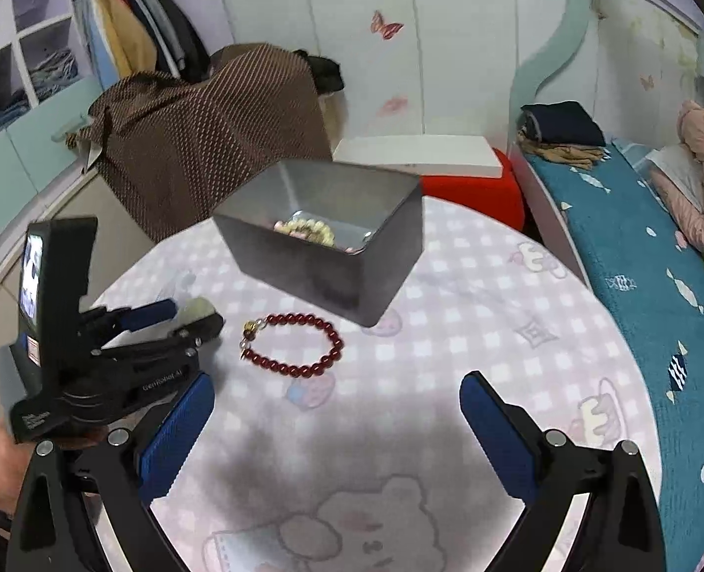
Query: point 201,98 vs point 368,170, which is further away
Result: point 201,98
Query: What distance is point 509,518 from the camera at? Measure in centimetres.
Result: 11.0
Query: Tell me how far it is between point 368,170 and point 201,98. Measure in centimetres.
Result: 48.4
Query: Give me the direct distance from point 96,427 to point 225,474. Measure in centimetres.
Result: 8.3
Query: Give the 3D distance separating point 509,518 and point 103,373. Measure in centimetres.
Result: 22.0
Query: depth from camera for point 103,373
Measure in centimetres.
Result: 10.8
